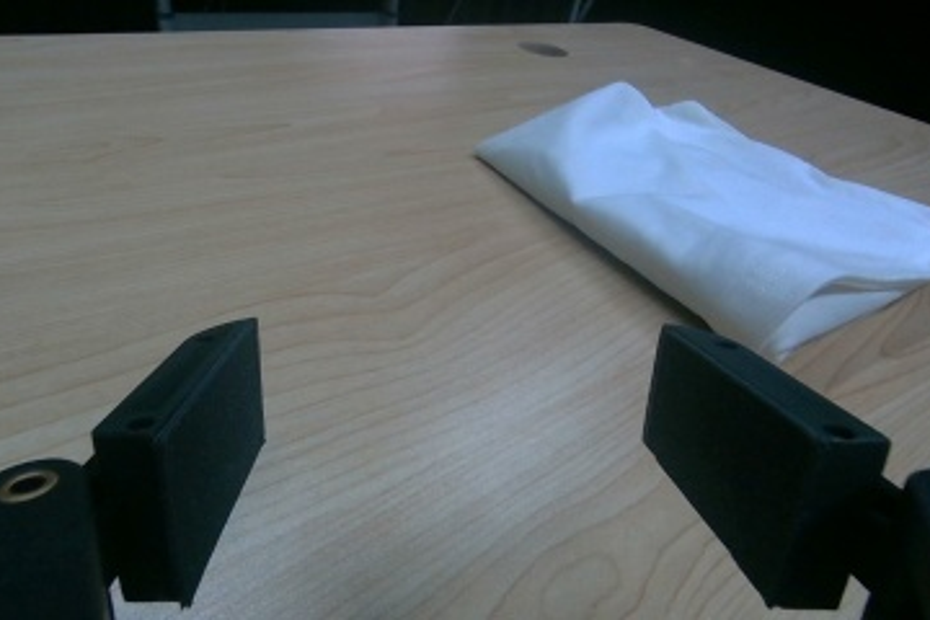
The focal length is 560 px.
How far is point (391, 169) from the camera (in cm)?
30.1
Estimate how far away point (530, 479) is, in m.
0.159
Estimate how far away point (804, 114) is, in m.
0.483
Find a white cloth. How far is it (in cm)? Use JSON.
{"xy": [768, 213], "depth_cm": 26.0}
